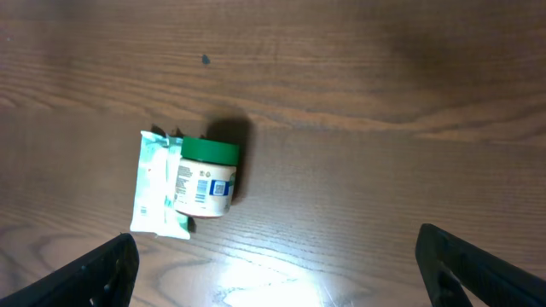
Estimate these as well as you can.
### From the surface at (227, 240), how far is the surface at (464, 246)?
308 millimetres

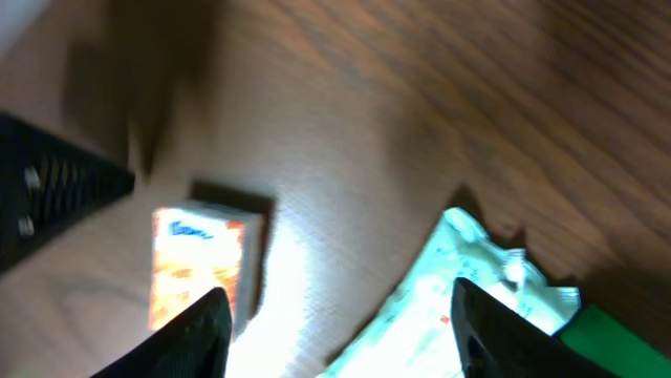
### From the surface at (454, 275), how far is the surface at (287, 345)?
111 millimetres

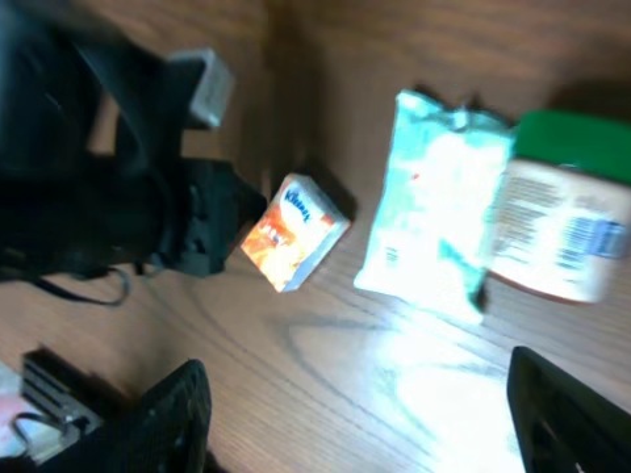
### From the surface at (610, 61), how far is the surface at (305, 451)?
349 millimetres

